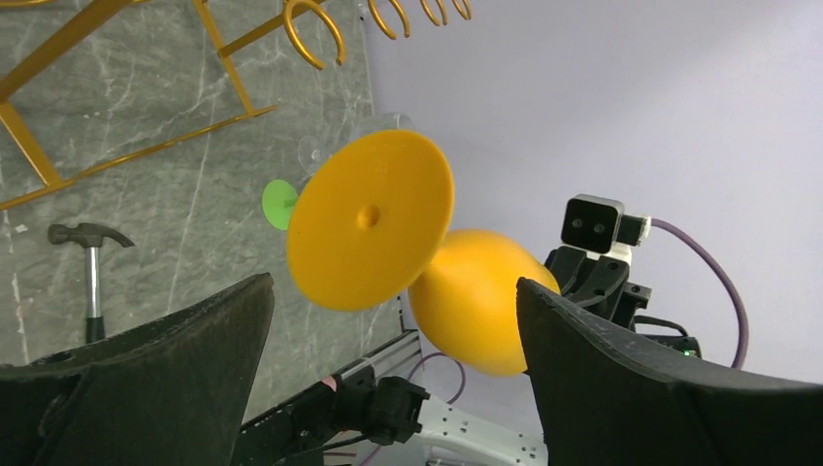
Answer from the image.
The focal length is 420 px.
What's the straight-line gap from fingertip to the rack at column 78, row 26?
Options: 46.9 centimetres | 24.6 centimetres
24.6 centimetres
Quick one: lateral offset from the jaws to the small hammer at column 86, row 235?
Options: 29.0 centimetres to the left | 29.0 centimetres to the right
29.0 centimetres to the left
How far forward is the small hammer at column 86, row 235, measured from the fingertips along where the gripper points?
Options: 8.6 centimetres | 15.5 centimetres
15.5 centimetres
